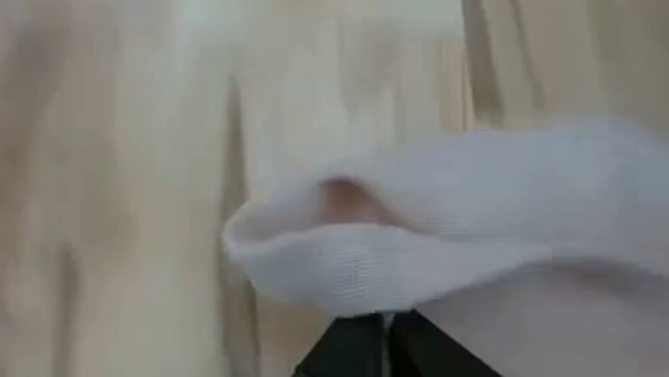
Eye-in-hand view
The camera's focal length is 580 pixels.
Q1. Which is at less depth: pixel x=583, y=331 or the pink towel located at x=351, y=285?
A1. the pink towel located at x=351, y=285

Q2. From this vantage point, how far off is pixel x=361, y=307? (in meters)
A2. 0.097 m

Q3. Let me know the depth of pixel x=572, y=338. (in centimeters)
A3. 13.6 cm

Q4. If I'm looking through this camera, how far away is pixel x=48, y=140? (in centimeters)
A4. 14.9 cm

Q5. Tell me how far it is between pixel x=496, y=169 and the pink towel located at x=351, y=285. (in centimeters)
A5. 5.1 cm

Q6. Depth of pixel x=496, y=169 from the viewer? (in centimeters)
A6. 13.0 cm

